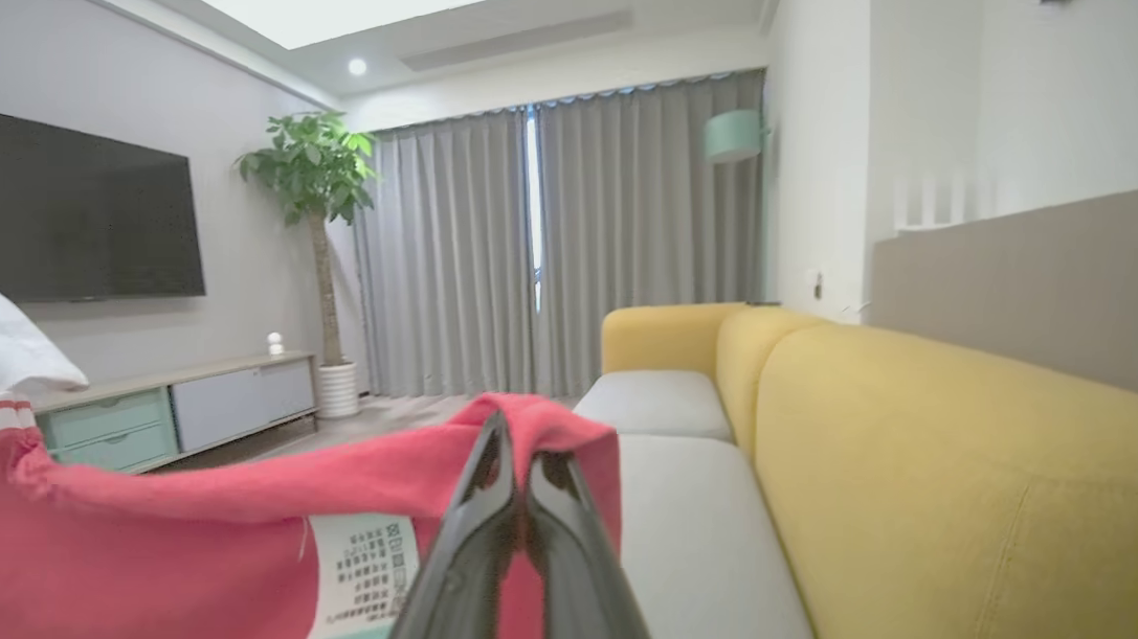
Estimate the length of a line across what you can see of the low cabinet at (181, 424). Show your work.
Real size ≈ 36.9 cm
Opposite edges: (172, 374), (187, 455)
Apparent size = sqrt((187 - 172)^2 + (455 - 374)^2) = 82 px
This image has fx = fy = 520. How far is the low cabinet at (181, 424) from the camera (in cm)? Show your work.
Depth = focal length * real size / apparent size = 520 * 36.9 / 82 = 234.0 cm
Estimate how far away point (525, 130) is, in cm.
351.7
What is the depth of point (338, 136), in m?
3.151
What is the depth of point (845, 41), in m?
1.563
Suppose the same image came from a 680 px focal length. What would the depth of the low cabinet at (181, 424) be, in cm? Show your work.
Depth = focal length * real size / apparent size = 680 * 36.9 / 82 = 306.0 cm
